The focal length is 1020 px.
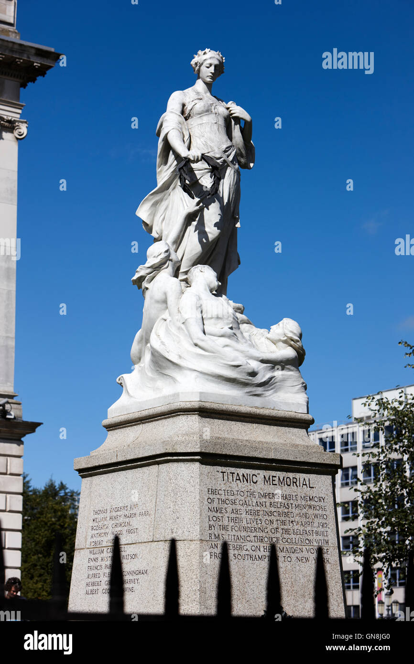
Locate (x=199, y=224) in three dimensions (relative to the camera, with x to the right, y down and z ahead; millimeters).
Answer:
(-106, -1438, 13703)

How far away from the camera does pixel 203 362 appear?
38.9 ft

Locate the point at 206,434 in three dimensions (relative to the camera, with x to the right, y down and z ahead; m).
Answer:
(-0.01, 1.14, 11.30)

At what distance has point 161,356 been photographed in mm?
12078

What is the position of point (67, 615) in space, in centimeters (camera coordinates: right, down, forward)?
(-75, 151, 546)

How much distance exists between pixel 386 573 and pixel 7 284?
16.2m

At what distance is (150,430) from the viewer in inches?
470

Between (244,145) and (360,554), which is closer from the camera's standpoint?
(244,145)

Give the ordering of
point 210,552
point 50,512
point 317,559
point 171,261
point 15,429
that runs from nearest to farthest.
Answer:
1. point 317,559
2. point 210,552
3. point 171,261
4. point 15,429
5. point 50,512

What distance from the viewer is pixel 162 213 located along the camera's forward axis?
14.1 meters

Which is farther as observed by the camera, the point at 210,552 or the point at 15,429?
the point at 15,429

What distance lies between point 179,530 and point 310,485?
185cm

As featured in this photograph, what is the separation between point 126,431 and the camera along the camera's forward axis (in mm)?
12531

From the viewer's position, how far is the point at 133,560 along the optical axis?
37.1 feet

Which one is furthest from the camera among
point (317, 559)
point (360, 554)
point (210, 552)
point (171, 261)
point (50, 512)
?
point (50, 512)

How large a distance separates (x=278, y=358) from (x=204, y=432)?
172 cm

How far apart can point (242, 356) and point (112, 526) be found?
8.22ft

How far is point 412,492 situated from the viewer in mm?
26672

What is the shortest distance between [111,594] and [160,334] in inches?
257

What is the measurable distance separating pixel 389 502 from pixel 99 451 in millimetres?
16276

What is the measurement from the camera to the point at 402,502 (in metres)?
28.5

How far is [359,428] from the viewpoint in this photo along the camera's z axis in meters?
78.9

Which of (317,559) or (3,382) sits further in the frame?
(3,382)
